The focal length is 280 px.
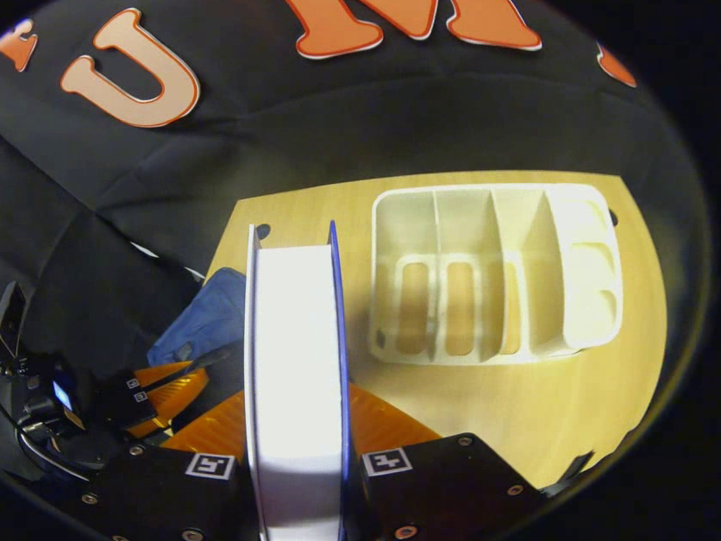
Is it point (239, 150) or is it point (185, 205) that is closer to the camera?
point (239, 150)

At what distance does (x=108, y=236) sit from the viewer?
1.819 feet

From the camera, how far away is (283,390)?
0.092 meters

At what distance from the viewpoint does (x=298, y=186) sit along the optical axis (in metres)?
0.660

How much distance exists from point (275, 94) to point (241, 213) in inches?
17.81

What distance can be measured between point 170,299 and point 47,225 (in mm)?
525

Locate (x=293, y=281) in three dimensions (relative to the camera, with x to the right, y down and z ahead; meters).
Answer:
(-0.026, 0.005, 0.109)

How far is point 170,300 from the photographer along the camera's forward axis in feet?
2.659

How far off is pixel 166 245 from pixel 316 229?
19.36 inches

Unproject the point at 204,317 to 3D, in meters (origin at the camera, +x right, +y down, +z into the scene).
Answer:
(-0.283, 0.099, 0.461)

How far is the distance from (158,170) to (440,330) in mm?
702

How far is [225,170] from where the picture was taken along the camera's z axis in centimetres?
54.8

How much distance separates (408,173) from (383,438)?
1.995 ft

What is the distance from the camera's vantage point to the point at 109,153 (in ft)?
1.292

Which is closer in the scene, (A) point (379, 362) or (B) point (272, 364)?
(B) point (272, 364)

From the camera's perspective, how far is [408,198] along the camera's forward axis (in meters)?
0.360

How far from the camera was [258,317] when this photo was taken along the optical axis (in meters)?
0.100

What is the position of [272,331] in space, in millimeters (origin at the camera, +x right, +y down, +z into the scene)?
(-32, 26, 100)

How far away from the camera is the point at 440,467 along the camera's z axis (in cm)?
6.3

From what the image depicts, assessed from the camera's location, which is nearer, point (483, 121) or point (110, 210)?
point (483, 121)

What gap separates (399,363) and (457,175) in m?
0.459

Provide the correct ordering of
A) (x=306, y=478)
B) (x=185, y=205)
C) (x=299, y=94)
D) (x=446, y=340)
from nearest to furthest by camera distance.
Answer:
1. (x=306, y=478)
2. (x=299, y=94)
3. (x=446, y=340)
4. (x=185, y=205)

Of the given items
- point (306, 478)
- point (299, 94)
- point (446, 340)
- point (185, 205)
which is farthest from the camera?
point (185, 205)
